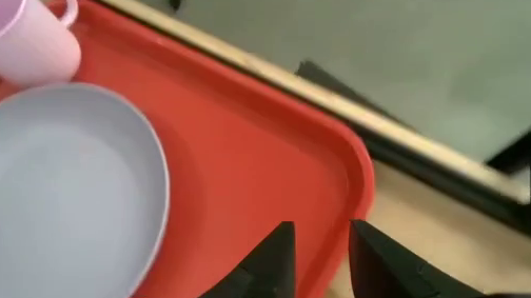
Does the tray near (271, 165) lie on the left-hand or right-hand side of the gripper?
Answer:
Left
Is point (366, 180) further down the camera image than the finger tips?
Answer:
No
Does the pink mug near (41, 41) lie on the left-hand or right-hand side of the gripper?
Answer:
Left
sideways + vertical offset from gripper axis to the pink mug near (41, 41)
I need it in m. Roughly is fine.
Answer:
Left 0.25 m; up 0.06 m
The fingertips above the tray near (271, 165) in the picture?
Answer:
No
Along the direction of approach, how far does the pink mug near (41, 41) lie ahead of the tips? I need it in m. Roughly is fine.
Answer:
0.26 m
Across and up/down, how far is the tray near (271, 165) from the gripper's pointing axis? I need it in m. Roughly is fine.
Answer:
Left 0.03 m; down 0.05 m
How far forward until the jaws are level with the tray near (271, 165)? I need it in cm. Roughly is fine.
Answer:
22 cm
